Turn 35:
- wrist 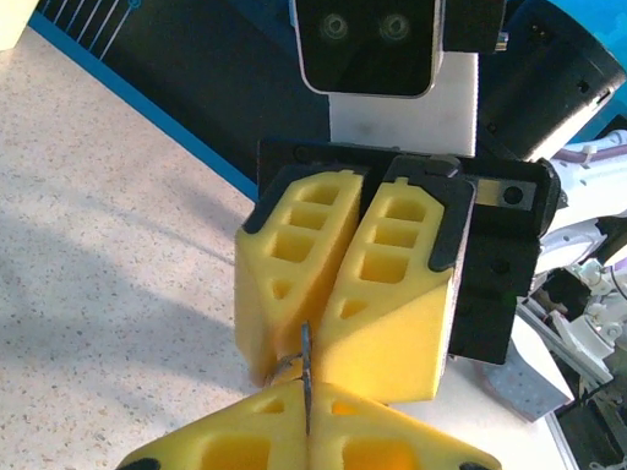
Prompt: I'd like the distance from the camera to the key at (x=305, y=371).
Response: approximately 8.8cm

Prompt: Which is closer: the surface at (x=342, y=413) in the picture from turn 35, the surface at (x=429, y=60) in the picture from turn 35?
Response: the surface at (x=342, y=413) in the picture from turn 35

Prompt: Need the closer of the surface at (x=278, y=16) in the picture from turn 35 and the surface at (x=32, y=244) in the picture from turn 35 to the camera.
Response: the surface at (x=32, y=244) in the picture from turn 35

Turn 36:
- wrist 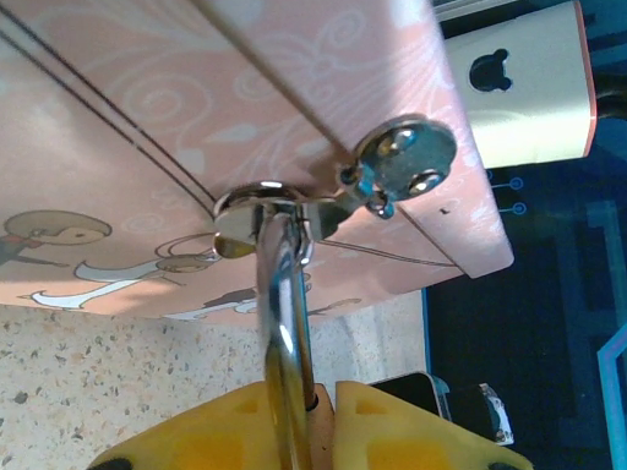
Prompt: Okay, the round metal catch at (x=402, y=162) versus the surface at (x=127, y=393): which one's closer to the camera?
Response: the round metal catch at (x=402, y=162)

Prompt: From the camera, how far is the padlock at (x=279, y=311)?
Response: approximately 6.9cm

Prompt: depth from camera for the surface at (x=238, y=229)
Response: approximately 7.9cm

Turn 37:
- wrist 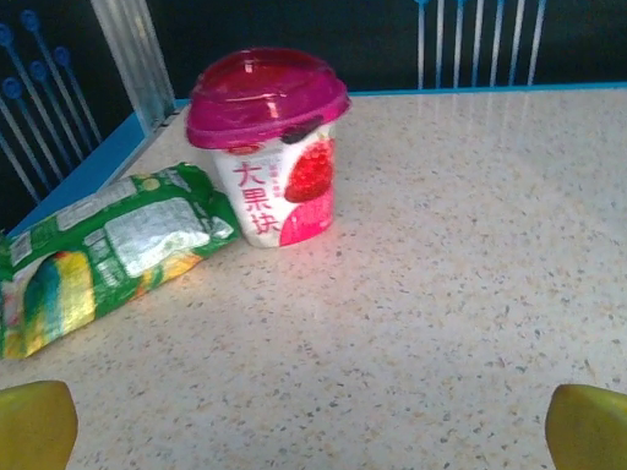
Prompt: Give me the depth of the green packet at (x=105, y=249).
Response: approximately 30.4cm

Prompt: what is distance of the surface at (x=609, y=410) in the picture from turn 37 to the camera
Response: approximately 7.8cm

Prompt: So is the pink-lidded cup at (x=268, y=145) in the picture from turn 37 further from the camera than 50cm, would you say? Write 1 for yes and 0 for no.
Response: 0

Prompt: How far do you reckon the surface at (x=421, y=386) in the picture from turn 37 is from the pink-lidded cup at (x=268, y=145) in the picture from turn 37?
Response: approximately 15.2cm

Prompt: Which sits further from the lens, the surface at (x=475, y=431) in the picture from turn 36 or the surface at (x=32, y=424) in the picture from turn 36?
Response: the surface at (x=475, y=431) in the picture from turn 36

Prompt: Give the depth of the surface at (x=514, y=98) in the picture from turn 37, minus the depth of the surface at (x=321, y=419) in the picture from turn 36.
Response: 37.9cm

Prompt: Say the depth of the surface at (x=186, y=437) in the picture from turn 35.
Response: approximately 6.8cm

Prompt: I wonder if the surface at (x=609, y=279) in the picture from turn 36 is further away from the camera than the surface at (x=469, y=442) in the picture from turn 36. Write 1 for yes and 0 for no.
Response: 1

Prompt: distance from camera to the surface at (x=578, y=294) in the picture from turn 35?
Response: approximately 135.6cm

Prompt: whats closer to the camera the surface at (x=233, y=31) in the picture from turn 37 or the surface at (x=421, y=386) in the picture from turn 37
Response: the surface at (x=421, y=386) in the picture from turn 37

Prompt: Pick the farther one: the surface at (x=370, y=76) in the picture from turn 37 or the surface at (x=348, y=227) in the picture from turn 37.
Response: the surface at (x=370, y=76) in the picture from turn 37

